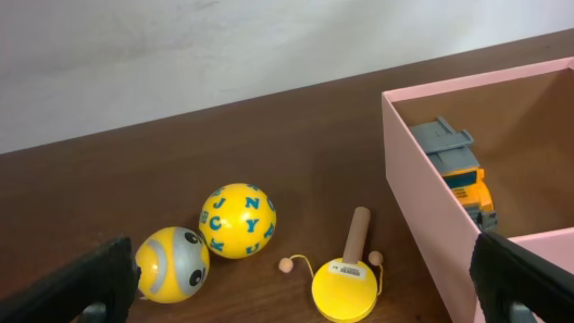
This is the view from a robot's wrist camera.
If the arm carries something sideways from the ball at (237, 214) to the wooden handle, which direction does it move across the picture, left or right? Right.
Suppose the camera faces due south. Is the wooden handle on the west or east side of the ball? West.
